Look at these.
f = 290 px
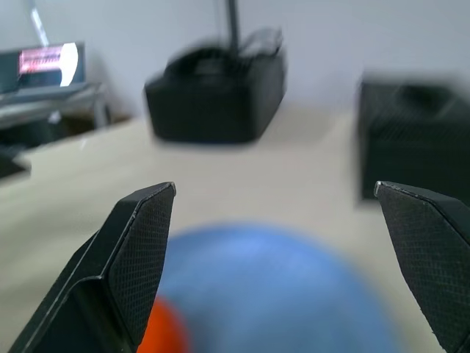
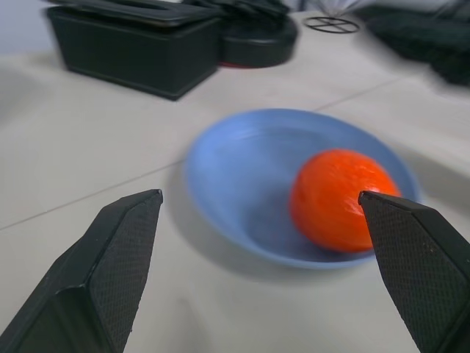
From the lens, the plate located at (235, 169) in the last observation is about twenty-seven centimetres away.
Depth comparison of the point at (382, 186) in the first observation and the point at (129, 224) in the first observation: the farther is the point at (382, 186) in the first observation.
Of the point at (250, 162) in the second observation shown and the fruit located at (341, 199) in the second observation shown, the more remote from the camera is the point at (250, 162) in the second observation shown.
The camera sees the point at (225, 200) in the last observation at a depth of twenty-four centimetres.
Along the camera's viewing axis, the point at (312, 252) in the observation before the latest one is twenty-four centimetres out.
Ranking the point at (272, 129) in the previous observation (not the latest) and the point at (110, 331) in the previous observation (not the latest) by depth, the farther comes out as the point at (272, 129) in the previous observation (not the latest).
